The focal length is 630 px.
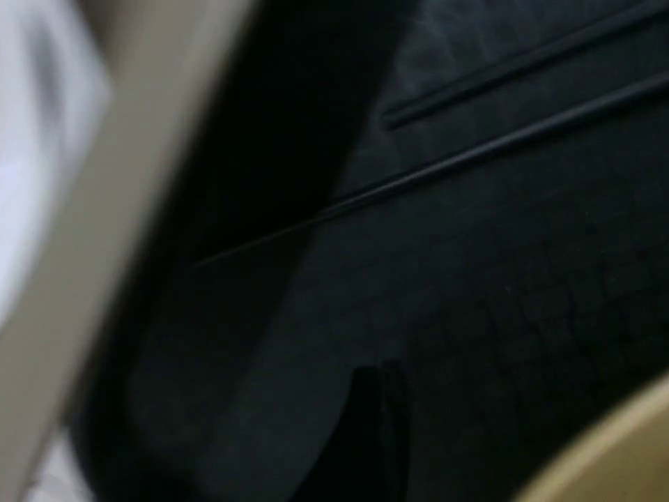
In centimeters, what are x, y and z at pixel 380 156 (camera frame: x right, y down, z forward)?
(1.2, -2.4, 16.1)

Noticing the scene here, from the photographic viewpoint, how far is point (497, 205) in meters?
0.158

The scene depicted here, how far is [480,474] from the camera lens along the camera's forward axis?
0.171m

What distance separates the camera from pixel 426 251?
0.163 m

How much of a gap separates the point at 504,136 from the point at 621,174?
0.029 meters

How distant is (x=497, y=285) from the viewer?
161 mm

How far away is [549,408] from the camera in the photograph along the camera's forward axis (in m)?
0.164

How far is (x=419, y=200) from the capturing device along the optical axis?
16.1 cm

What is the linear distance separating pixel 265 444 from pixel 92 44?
0.388 feet

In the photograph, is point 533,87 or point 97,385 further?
point 97,385

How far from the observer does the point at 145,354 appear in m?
0.183

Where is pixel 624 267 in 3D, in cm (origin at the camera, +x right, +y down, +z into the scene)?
(7.1, 0.4, 15.4)

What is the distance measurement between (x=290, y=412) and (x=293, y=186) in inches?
2.53

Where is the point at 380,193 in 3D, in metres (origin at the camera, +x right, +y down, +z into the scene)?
(0.012, -0.015, 0.163)

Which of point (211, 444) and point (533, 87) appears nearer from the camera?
point (533, 87)

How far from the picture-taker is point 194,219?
0.173m

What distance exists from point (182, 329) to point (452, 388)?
0.077 meters

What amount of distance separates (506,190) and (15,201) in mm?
125

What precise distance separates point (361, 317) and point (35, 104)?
0.329 feet

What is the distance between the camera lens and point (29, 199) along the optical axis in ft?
0.533

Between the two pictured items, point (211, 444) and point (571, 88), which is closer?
point (571, 88)
